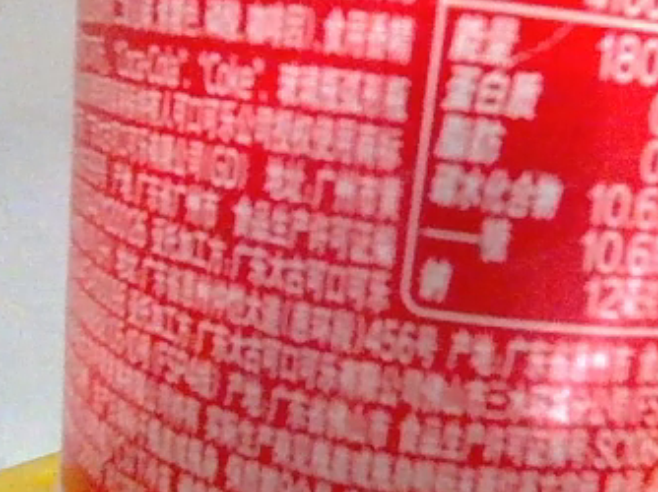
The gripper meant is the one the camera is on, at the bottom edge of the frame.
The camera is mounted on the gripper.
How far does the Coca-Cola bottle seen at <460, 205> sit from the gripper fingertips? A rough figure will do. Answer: About 6 cm.
